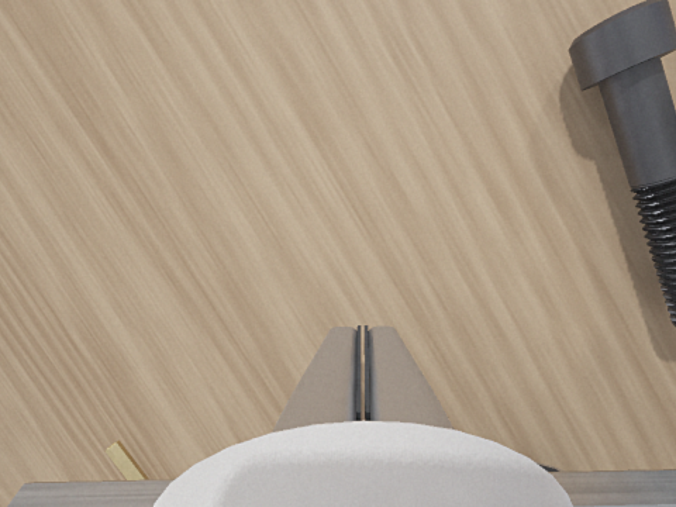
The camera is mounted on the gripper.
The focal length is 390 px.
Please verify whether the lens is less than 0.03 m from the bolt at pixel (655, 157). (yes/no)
no
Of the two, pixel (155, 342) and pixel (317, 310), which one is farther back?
pixel (155, 342)
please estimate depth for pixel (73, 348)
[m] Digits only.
0.16
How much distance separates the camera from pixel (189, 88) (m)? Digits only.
0.12
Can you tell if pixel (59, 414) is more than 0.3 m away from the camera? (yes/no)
no
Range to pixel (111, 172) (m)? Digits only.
0.13
